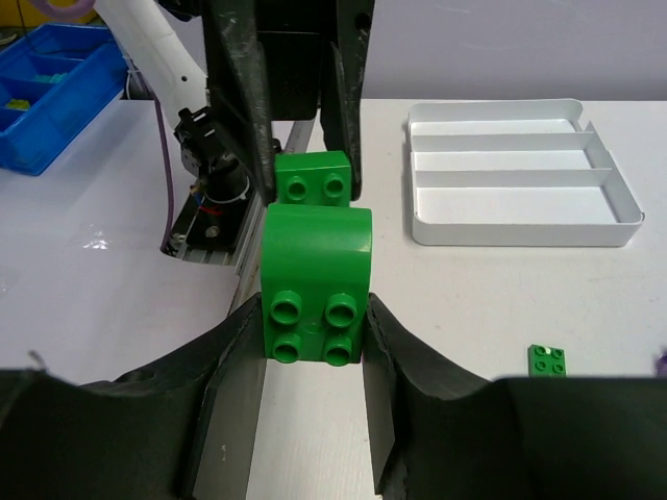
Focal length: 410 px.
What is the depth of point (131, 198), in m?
0.625
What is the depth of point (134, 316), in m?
0.490
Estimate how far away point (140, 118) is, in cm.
76.3
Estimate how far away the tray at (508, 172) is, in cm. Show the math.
True size ≈ 27.2 cm
Edges: (411, 173), (620, 173)
Size in pixels = 620 − 411 = 209 px
Distance from the camera = focal length × true size ÷ size in pixels = 410 × 27.2 ÷ 209 = 53.4 cm
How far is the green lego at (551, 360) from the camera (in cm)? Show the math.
True size ≈ 3.5 cm
Edges: (528, 360), (564, 360)
Size in pixels = 564 − 528 = 36 px
Distance from the camera = focal length × true size ÷ size in pixels = 410 × 3.5 ÷ 36 = 39.9 cm
